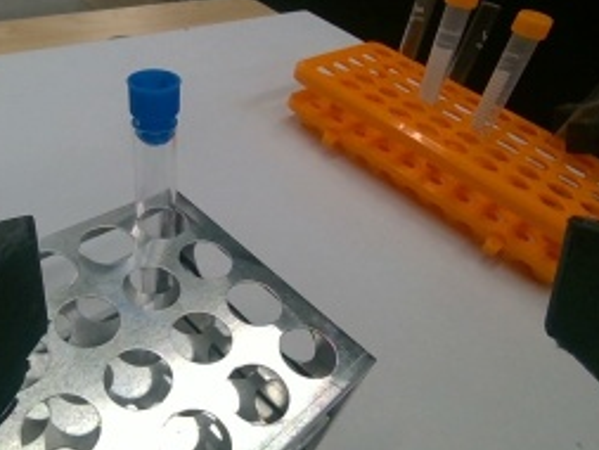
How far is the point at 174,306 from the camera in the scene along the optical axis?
0.515 feet

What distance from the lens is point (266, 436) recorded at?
0.450 ft

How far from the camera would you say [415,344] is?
0.921 feet

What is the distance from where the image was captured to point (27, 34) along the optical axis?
450mm

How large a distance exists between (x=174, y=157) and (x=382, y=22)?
1.196m

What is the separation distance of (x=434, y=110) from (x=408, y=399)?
224 mm

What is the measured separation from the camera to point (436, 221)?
374 mm

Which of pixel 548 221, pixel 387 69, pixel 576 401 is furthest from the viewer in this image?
pixel 387 69

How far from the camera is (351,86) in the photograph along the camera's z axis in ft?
1.296

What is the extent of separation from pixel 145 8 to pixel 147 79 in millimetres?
479

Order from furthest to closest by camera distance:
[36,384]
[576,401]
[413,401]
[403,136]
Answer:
[403,136] > [576,401] > [413,401] > [36,384]

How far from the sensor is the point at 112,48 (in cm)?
43.2

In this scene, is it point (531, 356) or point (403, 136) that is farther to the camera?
point (403, 136)

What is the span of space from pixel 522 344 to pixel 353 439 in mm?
130

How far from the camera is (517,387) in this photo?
28.0 cm

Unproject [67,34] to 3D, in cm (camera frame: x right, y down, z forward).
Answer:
(-22.4, -18.4, 47.2)

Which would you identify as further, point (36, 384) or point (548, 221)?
point (548, 221)

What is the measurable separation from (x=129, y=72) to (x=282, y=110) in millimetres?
131

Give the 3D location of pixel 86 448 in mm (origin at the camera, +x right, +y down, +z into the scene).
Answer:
(-51, 54, 118)

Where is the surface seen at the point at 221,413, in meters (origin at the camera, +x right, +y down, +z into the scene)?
(-0.021, 0.051, 0.136)

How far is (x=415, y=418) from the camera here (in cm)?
24.6

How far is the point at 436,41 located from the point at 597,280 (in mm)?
321

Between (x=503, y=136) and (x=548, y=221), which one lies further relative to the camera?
(x=503, y=136)
